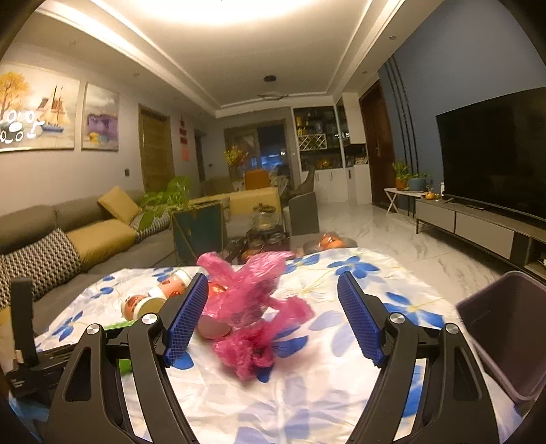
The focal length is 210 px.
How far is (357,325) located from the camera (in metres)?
0.09

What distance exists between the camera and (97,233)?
115.0 cm

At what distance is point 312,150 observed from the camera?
4.59 m

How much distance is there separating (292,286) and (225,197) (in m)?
1.86

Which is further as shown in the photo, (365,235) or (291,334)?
(365,235)

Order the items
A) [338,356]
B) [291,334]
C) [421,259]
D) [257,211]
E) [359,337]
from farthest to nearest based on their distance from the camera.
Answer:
1. [421,259]
2. [257,211]
3. [291,334]
4. [338,356]
5. [359,337]

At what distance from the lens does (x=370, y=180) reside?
395.4 centimetres

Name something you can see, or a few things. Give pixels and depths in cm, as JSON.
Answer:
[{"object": "pink bag", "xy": [249, 307], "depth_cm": 20.3}]

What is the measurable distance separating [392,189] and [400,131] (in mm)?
882

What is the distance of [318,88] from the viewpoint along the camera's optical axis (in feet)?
12.46

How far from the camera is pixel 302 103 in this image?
14.065 feet

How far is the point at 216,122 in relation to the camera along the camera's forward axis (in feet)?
15.19

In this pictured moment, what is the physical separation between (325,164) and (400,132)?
2274 millimetres

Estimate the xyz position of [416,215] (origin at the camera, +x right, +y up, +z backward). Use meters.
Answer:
(1.504, 0.089, -1.857)

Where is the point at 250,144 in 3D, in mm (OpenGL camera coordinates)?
(-544, 1901, -4781)

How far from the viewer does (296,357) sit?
7.71 inches

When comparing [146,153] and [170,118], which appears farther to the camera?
[170,118]

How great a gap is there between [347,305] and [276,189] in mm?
2107
